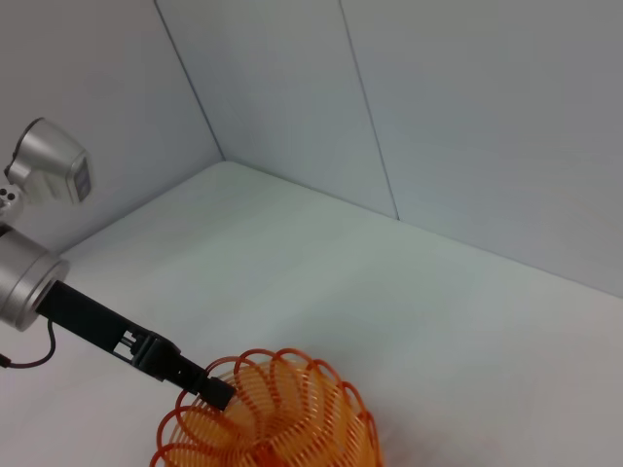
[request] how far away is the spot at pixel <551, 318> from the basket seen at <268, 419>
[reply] 21.9 cm
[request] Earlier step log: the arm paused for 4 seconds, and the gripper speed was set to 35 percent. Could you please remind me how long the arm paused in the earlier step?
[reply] The arm paused for 4 seconds.
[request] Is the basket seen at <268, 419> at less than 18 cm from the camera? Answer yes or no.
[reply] no
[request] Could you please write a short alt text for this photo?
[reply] A robot arm with a black gripper reaches over a woven basket on a white surface.
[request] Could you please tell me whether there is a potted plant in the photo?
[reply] No, there is no potted plant in the photo.
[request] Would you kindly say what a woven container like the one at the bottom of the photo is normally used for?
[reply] It is normally used for holding or carrying small items such as fruit or bread.
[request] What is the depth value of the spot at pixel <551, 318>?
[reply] 43.7 cm
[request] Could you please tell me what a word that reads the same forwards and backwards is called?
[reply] A palindrome
